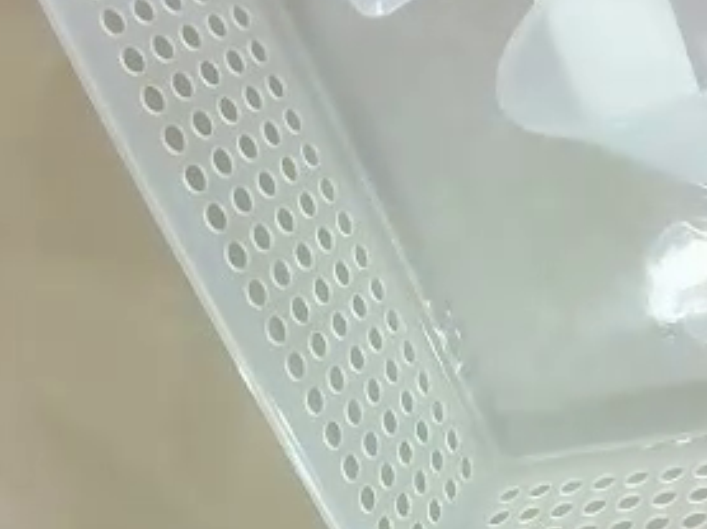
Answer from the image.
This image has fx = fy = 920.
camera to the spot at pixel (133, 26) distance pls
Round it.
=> The camera is 24 centimeters from the spot at pixel (133, 26).
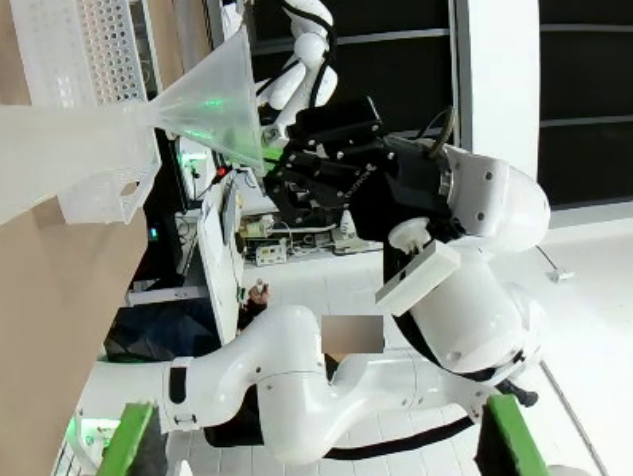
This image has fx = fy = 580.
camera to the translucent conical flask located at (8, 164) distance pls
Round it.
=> The camera is 35 centimeters from the translucent conical flask located at (8, 164).
